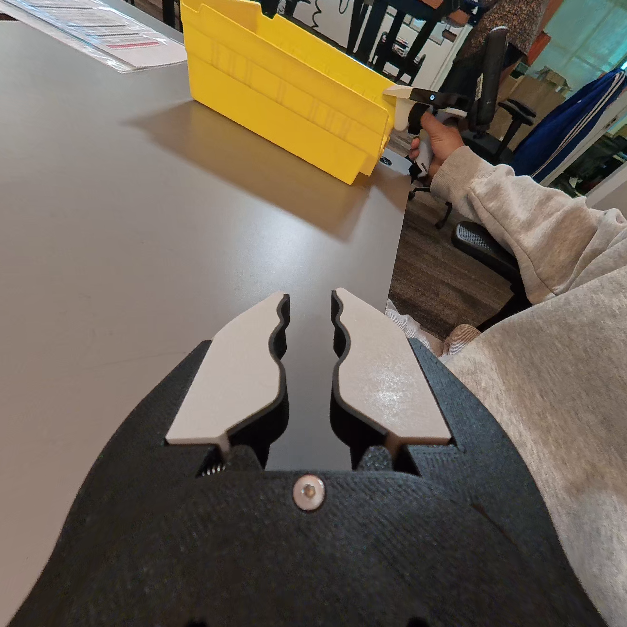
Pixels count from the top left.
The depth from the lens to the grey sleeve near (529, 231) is 397 millimetres.
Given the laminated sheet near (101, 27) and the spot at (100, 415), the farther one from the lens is the laminated sheet near (101, 27).
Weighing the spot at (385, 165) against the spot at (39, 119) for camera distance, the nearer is the spot at (39, 119).
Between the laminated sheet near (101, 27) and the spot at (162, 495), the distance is 689 millimetres.
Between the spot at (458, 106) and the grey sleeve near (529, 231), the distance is 228 millimetres.
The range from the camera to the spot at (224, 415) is 68 millimetres.
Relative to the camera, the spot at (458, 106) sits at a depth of 420 millimetres.
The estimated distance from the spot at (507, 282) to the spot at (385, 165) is 2062 millimetres.
